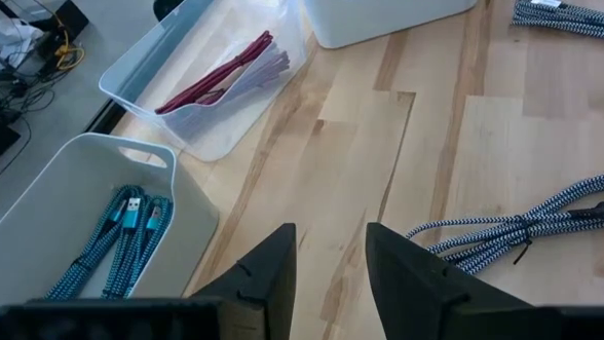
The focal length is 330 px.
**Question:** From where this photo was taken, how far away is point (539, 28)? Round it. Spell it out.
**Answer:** Thirty-one centimetres.

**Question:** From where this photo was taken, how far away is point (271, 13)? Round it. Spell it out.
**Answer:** Forty-seven centimetres.

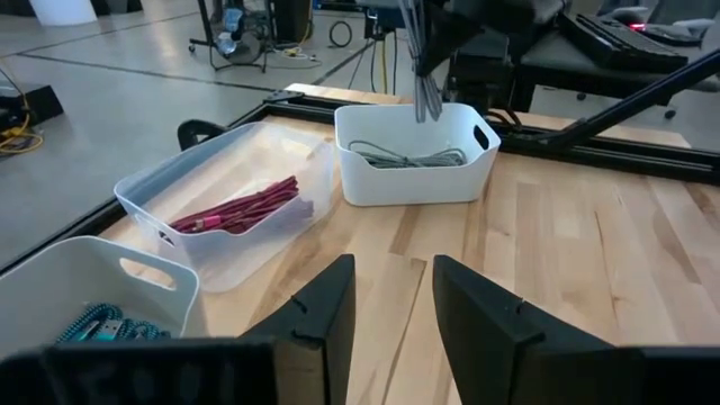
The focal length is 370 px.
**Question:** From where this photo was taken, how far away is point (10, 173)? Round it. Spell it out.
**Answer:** Two hundred eight centimetres.

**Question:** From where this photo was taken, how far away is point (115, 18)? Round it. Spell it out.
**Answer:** Five hundred four centimetres.

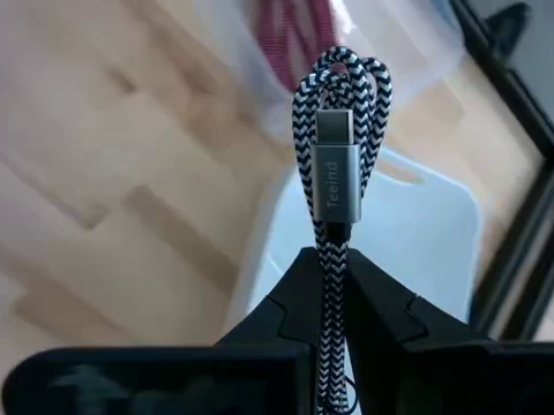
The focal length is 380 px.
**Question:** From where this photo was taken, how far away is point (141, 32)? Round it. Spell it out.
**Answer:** Twenty-six centimetres.

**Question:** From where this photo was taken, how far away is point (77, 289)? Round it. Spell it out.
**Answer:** Twenty-three centimetres.

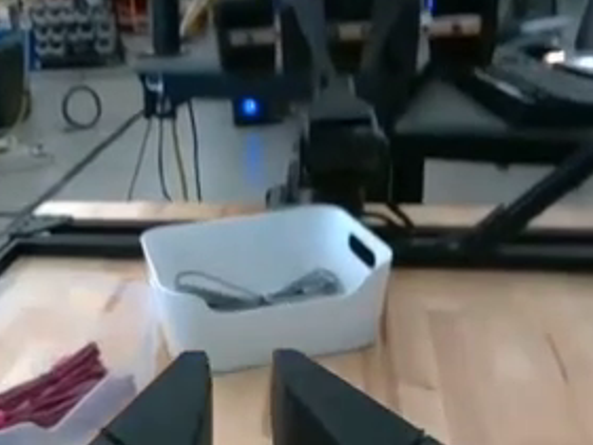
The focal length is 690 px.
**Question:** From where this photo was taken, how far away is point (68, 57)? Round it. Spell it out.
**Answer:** Four hundred fifty-six centimetres.

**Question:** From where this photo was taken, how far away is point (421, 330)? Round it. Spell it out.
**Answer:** Sixty-two centimetres.

